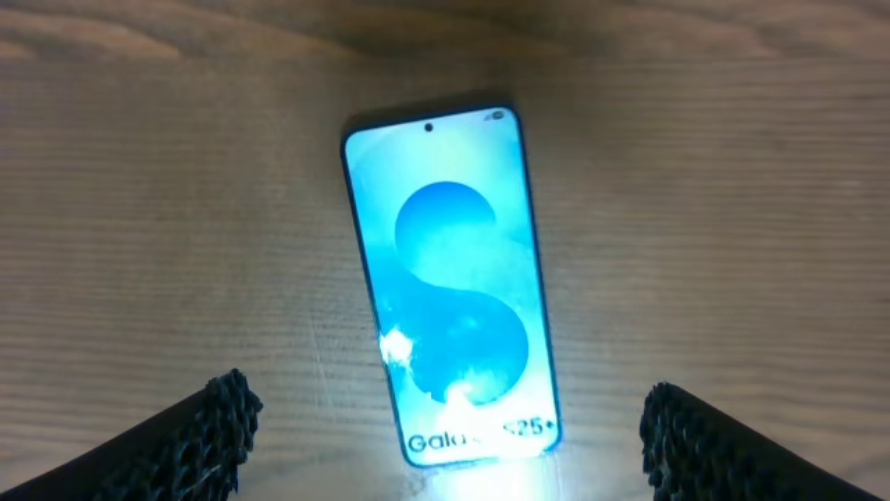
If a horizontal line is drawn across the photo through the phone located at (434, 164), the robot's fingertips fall below it.
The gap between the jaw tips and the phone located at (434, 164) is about 11.1 centimeters.
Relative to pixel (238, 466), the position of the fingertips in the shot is higher.
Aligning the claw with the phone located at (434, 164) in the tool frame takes 0.5 centimeters left and 2.3 centimeters up.
